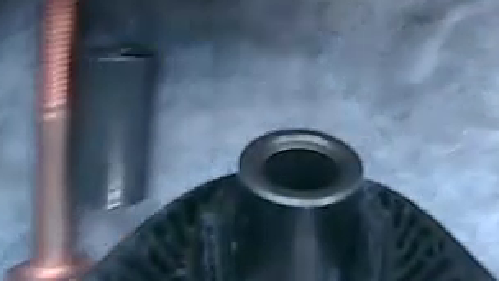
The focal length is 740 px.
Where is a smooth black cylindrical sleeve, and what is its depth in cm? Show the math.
Position in the image: (294, 229)
Edge pixels: (233, 243), (349, 257)
Apparent size = √((349 - 233)² + (257 - 243)²) = 117 px
True size ≈ 1.8 cm
Distance = focal length · true size / apparent size = 740 · 1.8 / 117 = 11.4 cm
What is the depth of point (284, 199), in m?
0.105
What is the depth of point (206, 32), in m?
0.176
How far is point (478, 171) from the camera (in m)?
0.173
